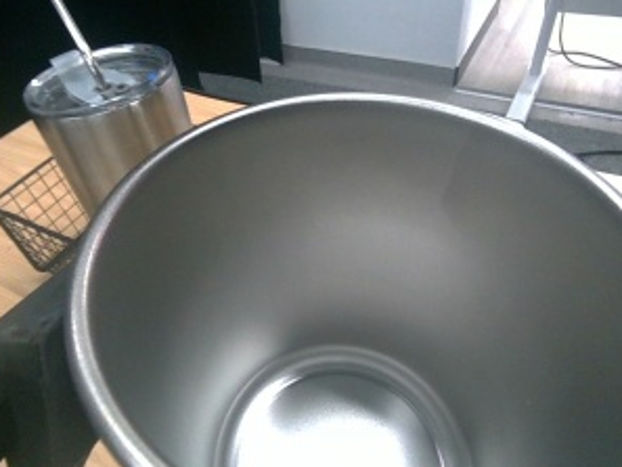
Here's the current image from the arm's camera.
Could you check if the cup at pixel (371, 294) is closer to the camera than 5.3 cm? True or false?
false

the camera and the metal straw at pixel (72, 32) less than 50 cm apart? True or false?
true

I wonder if pixel (558, 334) is further away from the camera than pixel (287, 229). True or false?
false

Give the depth of pixel (89, 15) relative to the camera. (Unit: centimetres)
120.2 cm

what is distance of pixel (470, 304) to the camera
(Unit: centimetres)
10.2 cm

distance from camera to pixel (315, 398)? (Unit: centimetres)
11.8 cm

What depth would a depth sensor at the camera report for pixel (267, 59)? (Unit: centimetres)
208.7 cm

